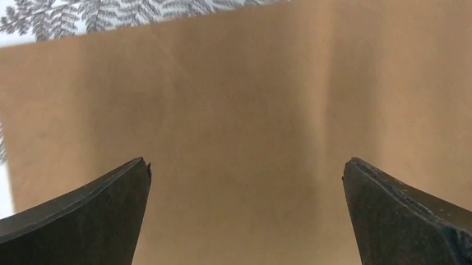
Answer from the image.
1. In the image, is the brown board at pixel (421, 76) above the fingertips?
yes
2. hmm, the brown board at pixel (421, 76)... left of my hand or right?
right
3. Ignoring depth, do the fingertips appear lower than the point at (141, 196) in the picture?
no
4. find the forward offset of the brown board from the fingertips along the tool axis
approximately 5 centimetres
